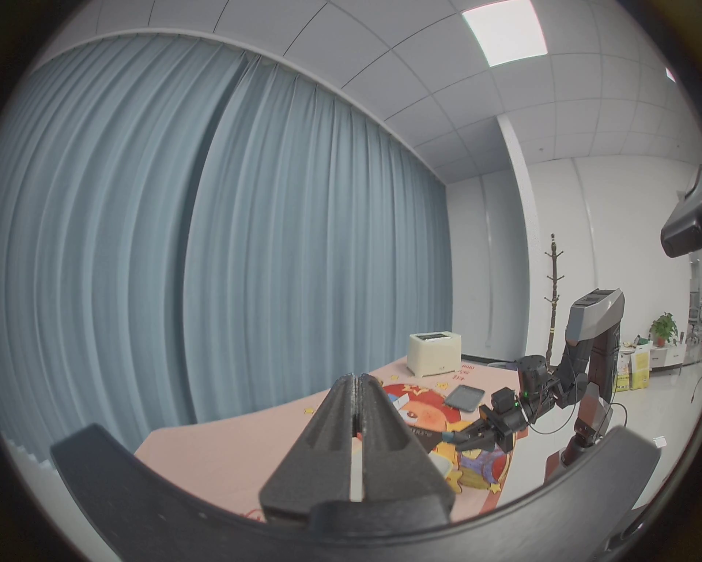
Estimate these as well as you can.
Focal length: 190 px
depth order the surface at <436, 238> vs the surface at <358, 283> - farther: surface at <436, 238>
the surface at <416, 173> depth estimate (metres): 2.16
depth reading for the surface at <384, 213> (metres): 1.66
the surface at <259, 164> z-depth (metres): 0.94
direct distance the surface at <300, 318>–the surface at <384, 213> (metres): 1.18
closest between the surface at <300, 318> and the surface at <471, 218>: surface at <300, 318>
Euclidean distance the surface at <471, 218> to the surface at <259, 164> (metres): 2.93
